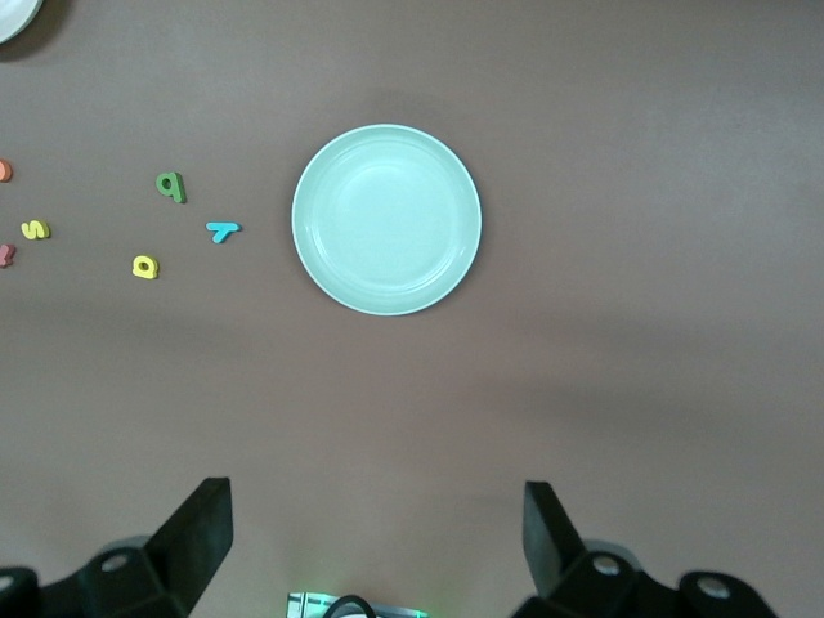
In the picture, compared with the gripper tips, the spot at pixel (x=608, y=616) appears lower.
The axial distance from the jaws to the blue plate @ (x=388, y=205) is 39.1 centimeters.
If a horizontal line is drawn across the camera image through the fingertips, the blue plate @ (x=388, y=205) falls above it.
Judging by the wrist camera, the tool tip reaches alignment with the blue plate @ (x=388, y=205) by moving up.
